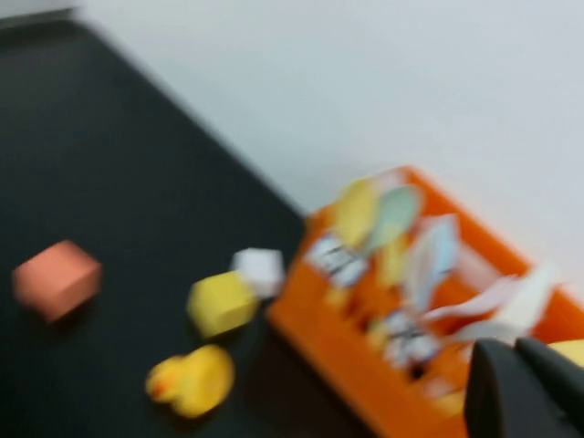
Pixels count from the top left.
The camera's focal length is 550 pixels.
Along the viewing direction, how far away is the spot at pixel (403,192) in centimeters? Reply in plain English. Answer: In camera coordinates, the spot at pixel (403,192) has a depth of 43.4 cm.
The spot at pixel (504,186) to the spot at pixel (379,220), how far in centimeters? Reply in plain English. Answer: Taking depth into account, the spot at pixel (504,186) and the spot at pixel (379,220) are 15.0 cm apart.
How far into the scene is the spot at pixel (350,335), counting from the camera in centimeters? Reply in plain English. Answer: From the look of it, the spot at pixel (350,335) is 43.9 cm from the camera.
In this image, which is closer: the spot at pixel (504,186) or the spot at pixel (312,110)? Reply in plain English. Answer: Of the two, the spot at pixel (504,186) and the spot at pixel (312,110), the one nearest the camera is the spot at pixel (504,186).
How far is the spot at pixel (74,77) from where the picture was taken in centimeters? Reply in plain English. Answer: The spot at pixel (74,77) is at a depth of 58.9 cm.
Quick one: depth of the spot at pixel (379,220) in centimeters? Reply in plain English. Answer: The depth at the spot at pixel (379,220) is 43.2 cm.
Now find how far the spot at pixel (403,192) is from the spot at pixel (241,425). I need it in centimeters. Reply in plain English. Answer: Measured in 3D, the distance from the spot at pixel (241,425) to the spot at pixel (403,192) is 21.4 cm.
